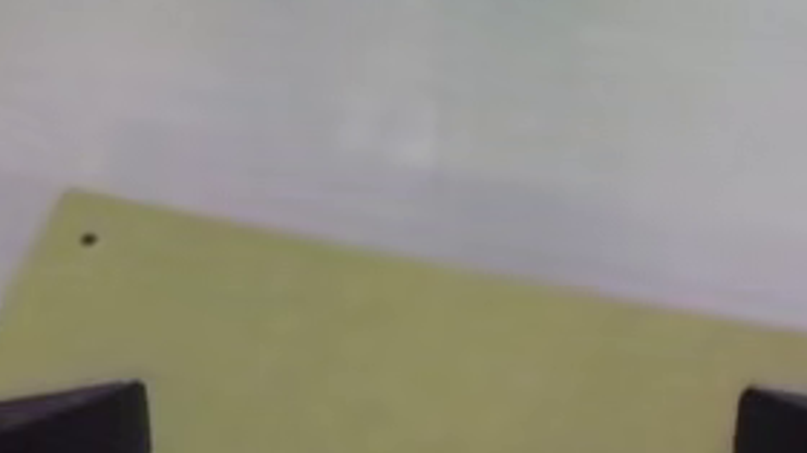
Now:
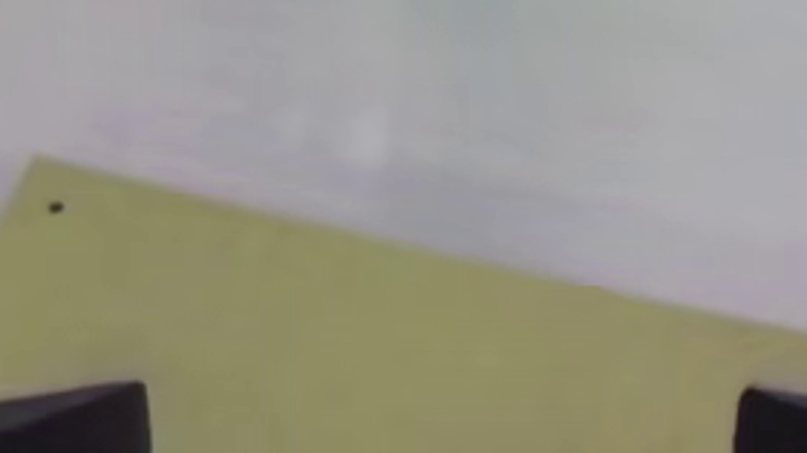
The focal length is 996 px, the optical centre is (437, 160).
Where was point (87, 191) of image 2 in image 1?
[120, 222]
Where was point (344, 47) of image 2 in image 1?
[373, 60]
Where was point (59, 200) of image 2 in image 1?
[91, 232]
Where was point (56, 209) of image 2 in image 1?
[88, 241]
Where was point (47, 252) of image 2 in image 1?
[76, 281]
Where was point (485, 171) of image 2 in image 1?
[522, 180]
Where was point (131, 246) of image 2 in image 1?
[159, 273]
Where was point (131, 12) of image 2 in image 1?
[158, 33]
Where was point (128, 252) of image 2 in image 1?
[156, 279]
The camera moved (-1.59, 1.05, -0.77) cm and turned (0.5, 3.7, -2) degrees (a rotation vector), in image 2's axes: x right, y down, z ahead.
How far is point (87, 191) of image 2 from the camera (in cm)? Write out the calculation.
In image 1: (120, 222)
Lens distortion: too large to triangulate
Depth by eye ≈ 43.8 cm
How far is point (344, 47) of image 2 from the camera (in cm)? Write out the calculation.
In image 1: (373, 60)
Lens distortion: small
With the camera's turn undone = (373, 60) rotated by (-0.5, -3.7, 2) degrees = (312, 65)
Parallax in x = 312 - 344 = -32 px
Pixels from centre = 312 - 437 = -125 px
Depth = (focal length × move right - pixels from centre × move ahead) / parallax = (996 × (-1.59) - (-125) × (-0.77)) / (-32) = (-1583.64 - 96.25) / (-32) = -1679.89 / (-32) = 52.5 cm
